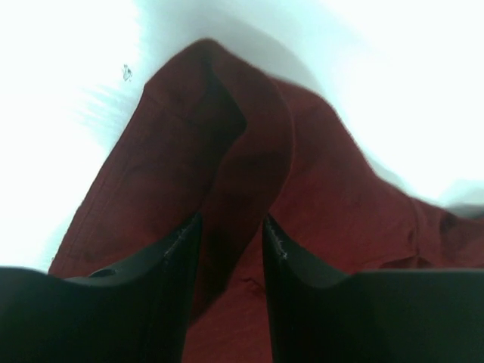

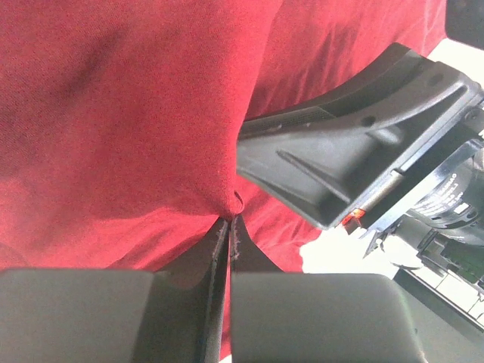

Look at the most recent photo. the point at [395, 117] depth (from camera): 14cm
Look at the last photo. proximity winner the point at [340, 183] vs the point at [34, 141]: The point at [34, 141]
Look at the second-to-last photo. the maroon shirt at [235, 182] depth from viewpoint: 15cm
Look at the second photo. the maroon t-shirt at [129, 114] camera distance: 15cm
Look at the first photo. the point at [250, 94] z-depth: 14cm
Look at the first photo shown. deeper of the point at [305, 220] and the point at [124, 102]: The point at [305, 220]
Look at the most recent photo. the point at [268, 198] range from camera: 27cm
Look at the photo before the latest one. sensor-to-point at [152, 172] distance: 15cm
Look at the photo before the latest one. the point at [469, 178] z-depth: 22cm
